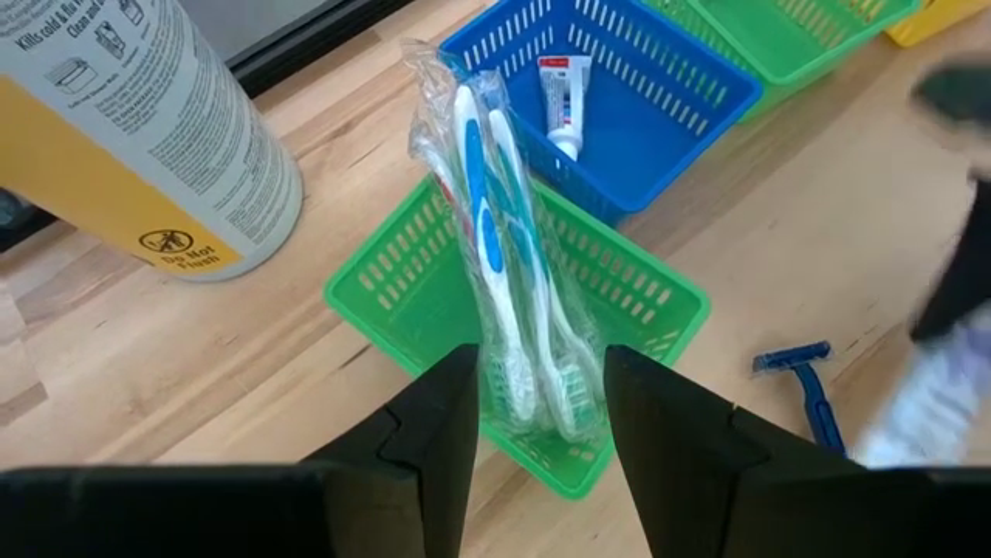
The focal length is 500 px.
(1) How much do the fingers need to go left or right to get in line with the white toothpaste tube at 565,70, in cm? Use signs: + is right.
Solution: 3.4
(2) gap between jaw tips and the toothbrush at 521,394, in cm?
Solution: 13.0
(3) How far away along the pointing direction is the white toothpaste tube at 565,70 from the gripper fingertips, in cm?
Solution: 27.0
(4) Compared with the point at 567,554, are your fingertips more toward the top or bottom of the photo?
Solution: top
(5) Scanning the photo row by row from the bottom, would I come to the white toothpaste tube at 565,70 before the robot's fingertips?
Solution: no
